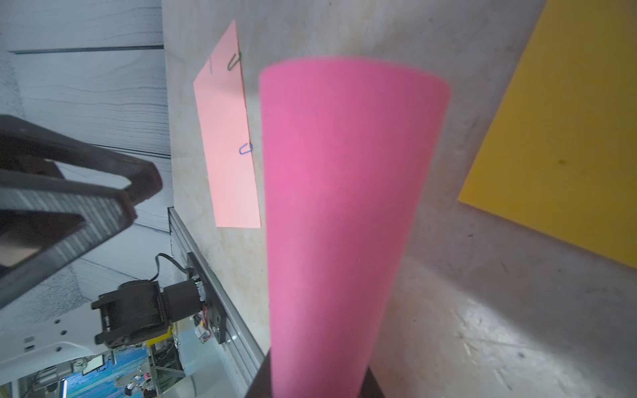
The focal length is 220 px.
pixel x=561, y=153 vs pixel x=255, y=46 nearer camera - Pixel x=561, y=153.
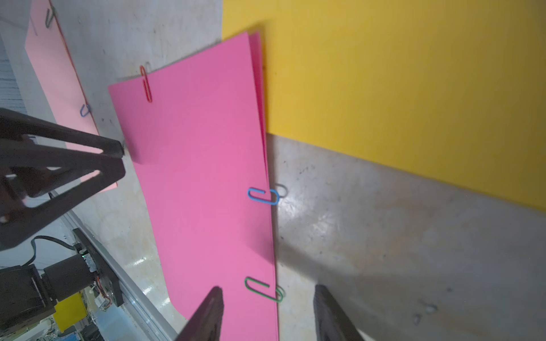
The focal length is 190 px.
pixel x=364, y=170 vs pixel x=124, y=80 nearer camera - Pixel x=364, y=170.
